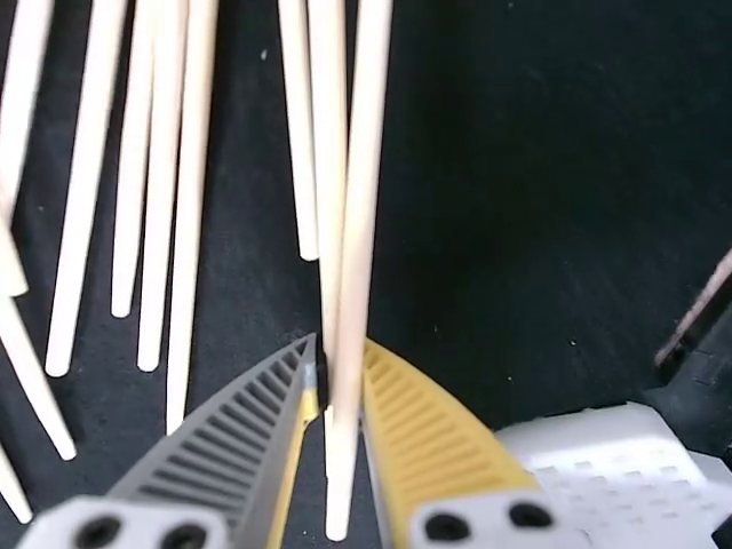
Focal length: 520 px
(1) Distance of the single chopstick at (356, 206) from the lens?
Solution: About 10.6 centimetres.
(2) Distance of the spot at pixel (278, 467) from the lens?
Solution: About 9.3 centimetres.
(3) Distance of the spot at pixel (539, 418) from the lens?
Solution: About 16.9 centimetres.
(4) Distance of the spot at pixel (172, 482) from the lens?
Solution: About 8.1 centimetres.
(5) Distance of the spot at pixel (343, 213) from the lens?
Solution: About 11.2 centimetres.
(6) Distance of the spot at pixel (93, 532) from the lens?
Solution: About 7.0 centimetres.
